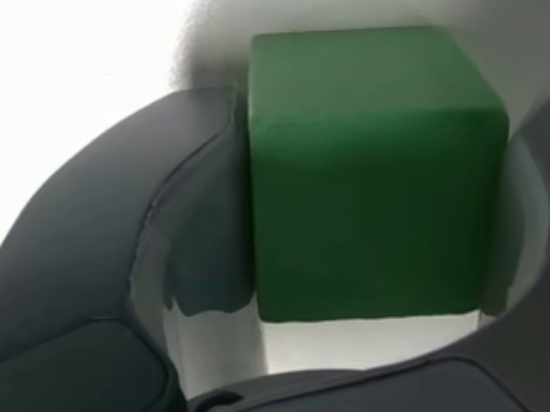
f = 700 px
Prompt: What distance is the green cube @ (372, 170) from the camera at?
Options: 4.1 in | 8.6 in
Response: 4.1 in

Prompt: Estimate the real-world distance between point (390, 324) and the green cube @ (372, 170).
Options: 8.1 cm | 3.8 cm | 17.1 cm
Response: 8.1 cm

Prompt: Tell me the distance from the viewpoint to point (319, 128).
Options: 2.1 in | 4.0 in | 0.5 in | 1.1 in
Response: 4.0 in

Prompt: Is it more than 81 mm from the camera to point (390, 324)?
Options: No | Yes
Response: Yes

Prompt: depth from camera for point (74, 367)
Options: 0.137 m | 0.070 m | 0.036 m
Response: 0.070 m

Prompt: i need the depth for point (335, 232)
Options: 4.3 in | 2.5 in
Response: 4.3 in

